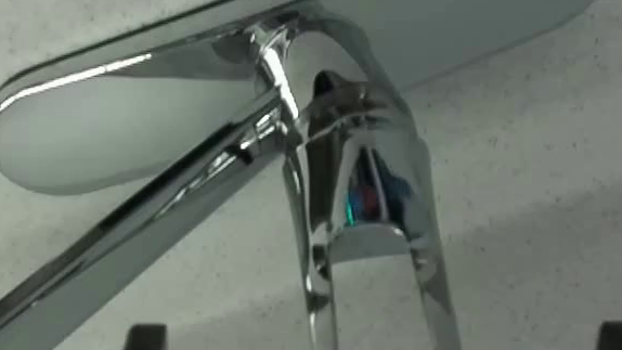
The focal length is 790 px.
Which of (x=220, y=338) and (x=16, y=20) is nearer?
(x=16, y=20)

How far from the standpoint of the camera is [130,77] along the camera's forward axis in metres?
0.295

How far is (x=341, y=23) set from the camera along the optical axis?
300mm

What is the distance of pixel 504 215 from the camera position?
41.8cm

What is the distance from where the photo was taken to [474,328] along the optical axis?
1.226 ft

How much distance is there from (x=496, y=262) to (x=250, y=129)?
0.178 meters

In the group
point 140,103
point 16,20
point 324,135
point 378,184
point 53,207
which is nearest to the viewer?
point 378,184

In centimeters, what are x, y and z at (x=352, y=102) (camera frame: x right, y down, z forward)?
(1.3, -2.3, 26.4)

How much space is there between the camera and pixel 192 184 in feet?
0.835

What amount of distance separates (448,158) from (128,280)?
0.191 meters

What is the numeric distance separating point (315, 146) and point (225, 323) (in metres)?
0.175

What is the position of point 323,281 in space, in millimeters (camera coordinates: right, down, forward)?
(3, 29, 220)

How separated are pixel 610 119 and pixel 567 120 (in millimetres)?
24

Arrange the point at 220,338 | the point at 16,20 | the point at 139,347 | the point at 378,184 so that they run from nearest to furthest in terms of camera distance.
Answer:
the point at 139,347
the point at 378,184
the point at 16,20
the point at 220,338

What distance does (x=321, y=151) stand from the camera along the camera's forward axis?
0.830 feet

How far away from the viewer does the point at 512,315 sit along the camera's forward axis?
375 mm

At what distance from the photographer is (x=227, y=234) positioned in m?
0.374

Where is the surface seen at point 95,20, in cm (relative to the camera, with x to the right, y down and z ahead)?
(-7.8, -5.6, 28.7)

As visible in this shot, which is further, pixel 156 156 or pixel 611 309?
pixel 611 309

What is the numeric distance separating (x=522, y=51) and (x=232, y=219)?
145 mm

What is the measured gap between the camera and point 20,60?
0.944ft

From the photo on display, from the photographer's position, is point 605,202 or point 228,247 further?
point 605,202

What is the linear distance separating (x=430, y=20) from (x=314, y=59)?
5.5 cm
